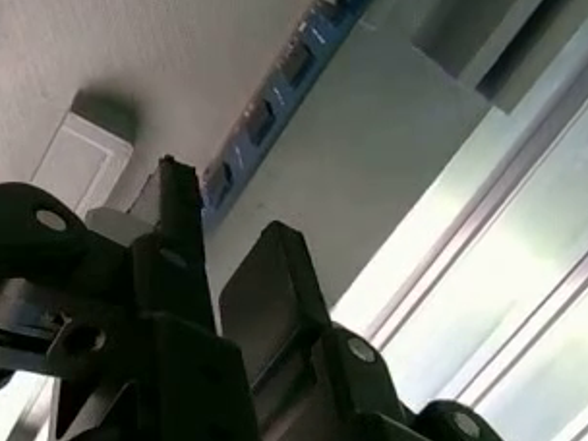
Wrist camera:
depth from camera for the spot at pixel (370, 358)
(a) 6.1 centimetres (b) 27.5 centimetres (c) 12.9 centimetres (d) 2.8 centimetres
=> (c)
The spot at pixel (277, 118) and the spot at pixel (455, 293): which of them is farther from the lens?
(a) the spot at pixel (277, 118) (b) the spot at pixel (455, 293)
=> (b)
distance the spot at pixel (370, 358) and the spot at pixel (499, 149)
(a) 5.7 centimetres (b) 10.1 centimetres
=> (b)
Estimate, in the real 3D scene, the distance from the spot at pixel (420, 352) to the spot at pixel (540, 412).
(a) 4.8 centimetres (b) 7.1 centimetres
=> (a)
